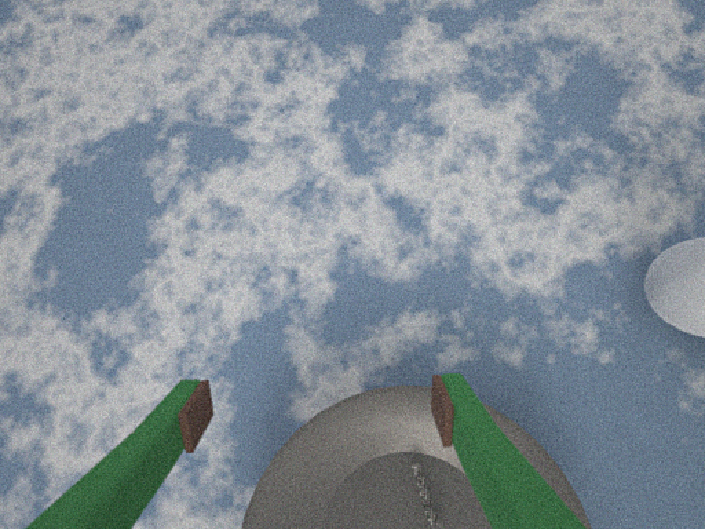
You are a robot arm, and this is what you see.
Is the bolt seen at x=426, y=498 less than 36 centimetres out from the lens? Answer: yes
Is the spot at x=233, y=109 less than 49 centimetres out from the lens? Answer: yes
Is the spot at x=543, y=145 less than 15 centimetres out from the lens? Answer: no
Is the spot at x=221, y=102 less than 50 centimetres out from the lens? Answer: yes
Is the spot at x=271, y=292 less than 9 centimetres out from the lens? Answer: no
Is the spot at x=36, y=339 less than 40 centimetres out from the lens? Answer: yes
